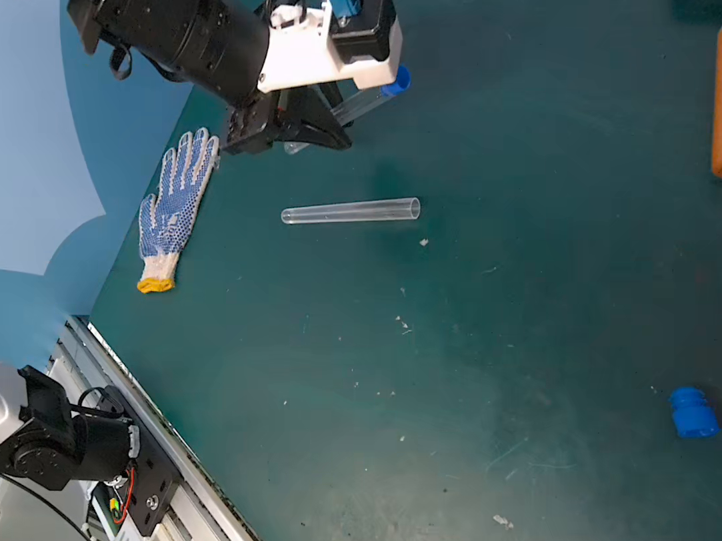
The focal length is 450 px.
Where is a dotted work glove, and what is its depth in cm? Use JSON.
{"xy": [167, 214], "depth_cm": 60.4}
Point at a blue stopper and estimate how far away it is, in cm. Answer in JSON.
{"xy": [691, 410], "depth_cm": 21.3}
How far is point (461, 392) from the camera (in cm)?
29.9
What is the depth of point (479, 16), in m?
0.376
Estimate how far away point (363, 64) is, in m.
0.281
